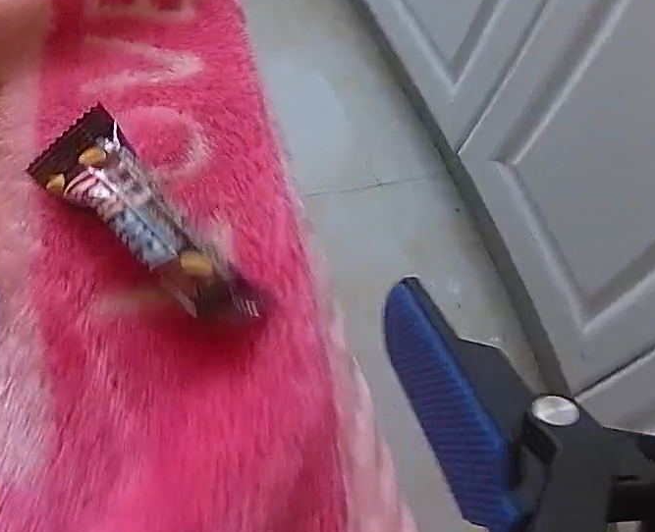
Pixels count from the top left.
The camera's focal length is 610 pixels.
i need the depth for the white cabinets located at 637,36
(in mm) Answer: Roughly 540 millimeters from the viewpoint.
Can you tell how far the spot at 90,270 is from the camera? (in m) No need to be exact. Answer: About 0.17 meters.
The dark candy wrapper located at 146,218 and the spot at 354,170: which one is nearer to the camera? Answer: Pretty sure it's the dark candy wrapper located at 146,218.
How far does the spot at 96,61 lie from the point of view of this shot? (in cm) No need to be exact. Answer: 20 centimeters, roughly.
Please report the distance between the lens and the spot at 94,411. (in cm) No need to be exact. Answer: About 15 centimeters.
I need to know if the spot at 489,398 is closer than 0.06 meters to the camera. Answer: No
